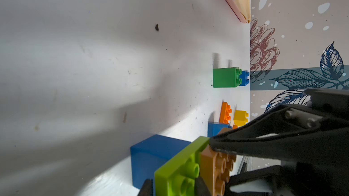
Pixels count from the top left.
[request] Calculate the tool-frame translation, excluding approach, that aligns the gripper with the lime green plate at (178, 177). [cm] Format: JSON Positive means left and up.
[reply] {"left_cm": 0, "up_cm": 1}
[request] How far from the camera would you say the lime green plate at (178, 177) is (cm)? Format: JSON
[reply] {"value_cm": 9}
